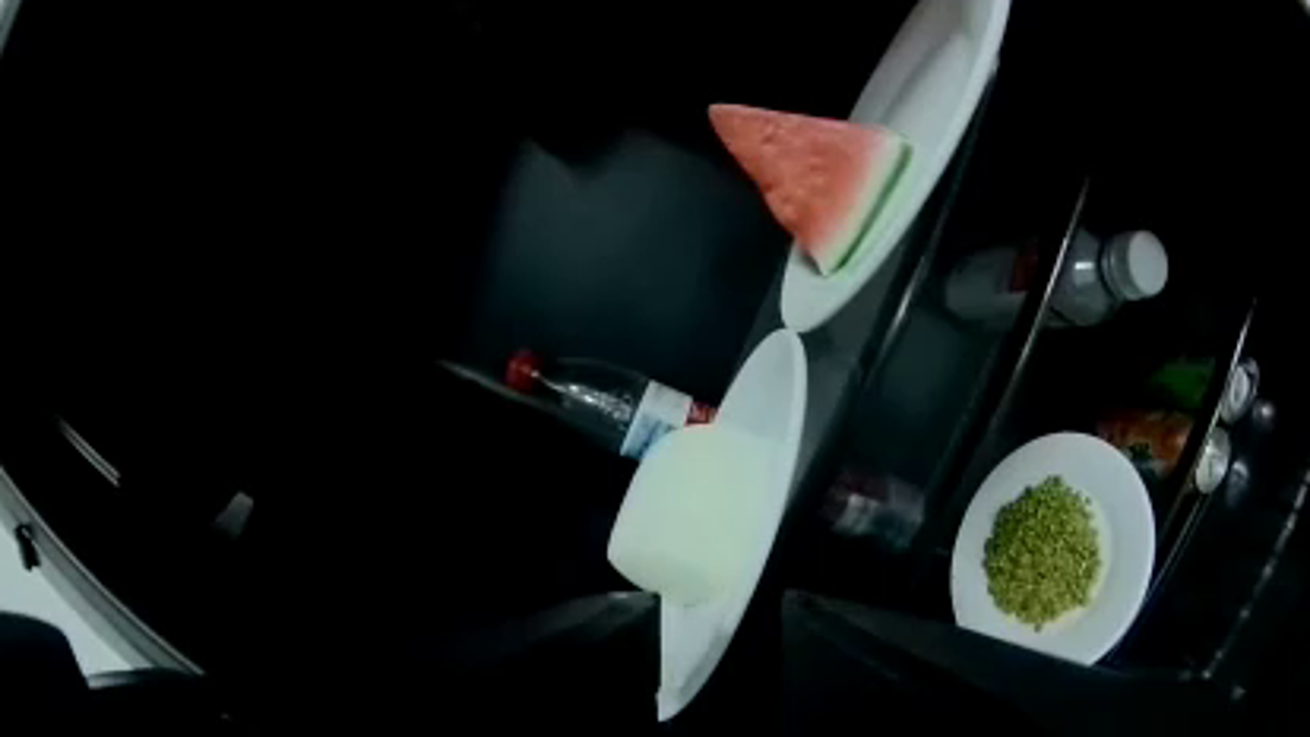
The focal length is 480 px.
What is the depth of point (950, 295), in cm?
38.2
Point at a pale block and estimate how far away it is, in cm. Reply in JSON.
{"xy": [704, 510], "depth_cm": 15.5}
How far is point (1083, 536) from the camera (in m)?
0.22
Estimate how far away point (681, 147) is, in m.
0.37
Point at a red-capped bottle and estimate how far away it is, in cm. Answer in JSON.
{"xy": [596, 393], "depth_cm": 35.3}
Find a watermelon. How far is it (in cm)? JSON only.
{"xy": [814, 178], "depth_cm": 15.7}
